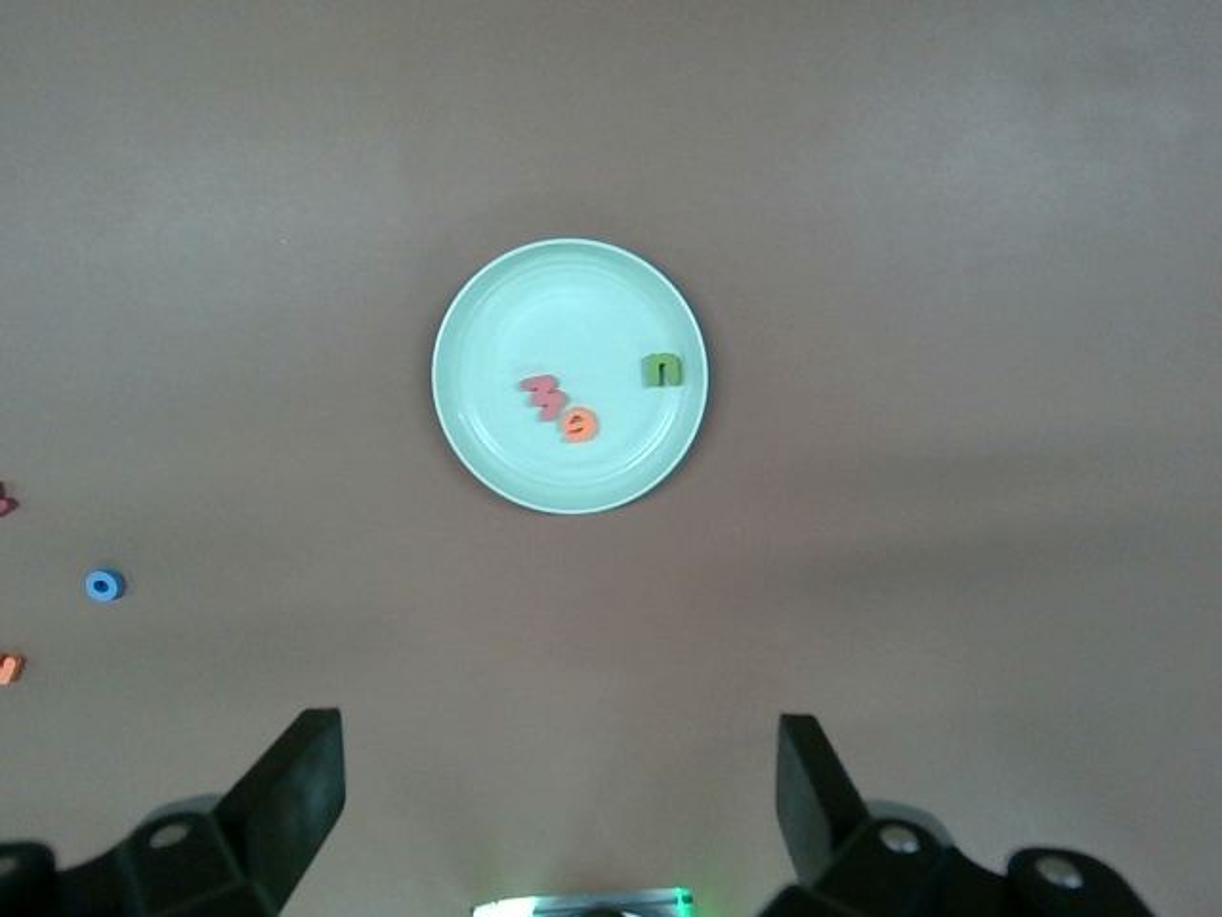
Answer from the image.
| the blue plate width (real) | 0.198 meters. |
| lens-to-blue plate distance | 0.540 meters. |
